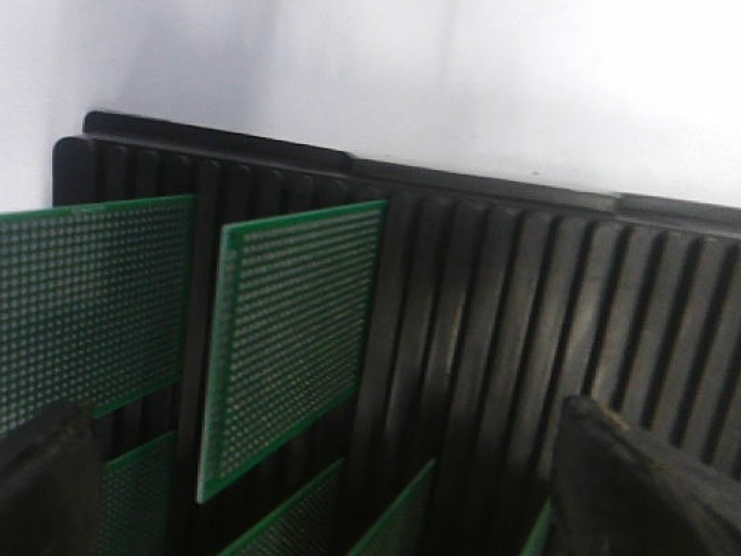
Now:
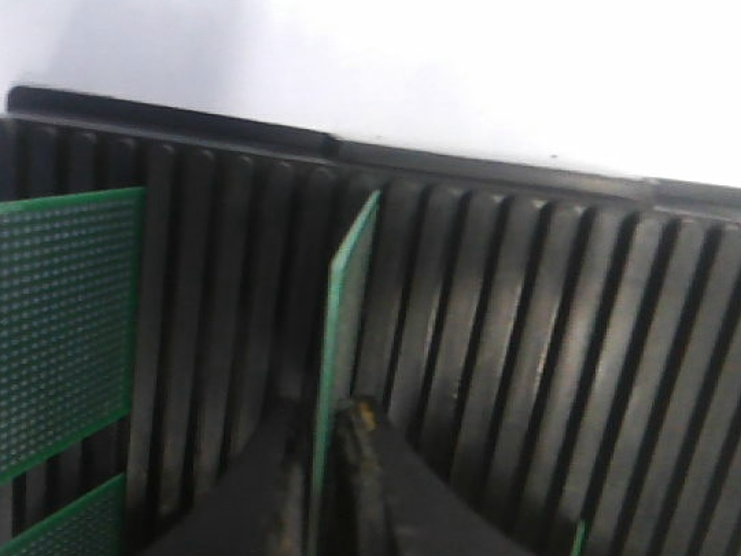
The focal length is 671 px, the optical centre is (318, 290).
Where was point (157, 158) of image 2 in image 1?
[205, 171]
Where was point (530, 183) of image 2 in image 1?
[510, 195]
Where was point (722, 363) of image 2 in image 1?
[671, 348]
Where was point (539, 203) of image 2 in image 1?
[515, 213]
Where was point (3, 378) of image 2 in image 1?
[81, 341]
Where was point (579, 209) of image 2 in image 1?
[547, 218]
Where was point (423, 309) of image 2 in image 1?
[419, 298]
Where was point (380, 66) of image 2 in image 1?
[392, 96]
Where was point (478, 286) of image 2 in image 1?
[464, 280]
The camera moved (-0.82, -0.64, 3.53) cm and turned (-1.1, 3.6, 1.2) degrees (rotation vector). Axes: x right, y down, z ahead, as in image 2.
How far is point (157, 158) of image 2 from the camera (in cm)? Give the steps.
Same point in image 1: (205, 171)
Lens distortion: small
Corrected for the turn = (205, 171) rotated by (1.1, -3.6, -1.2) degrees = (158, 159)
Disparity in x = 158 − 157 = 1 px, too small to triangulate
Depth by eye ≈ 16.0 cm
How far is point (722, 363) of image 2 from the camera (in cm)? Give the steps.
Same point in image 1: (671, 348)
Lens distortion: small
Corrected for the turn = (671, 348) rotated by (1.1, -3.6, -1.2) degrees = (619, 327)
Disparity in x = 619 − 722 = -103 px
Pixels from centre = 619 − 318 = 301 px
Depth = (focal length × move right − pixels from centre × move ahead) / disparity = (671 × (-0.82) − 301 × 3.53) / (-103) = (-550.22 − 1062.53) / (-103) = -1612.75 / (-103) = 15.7 cm
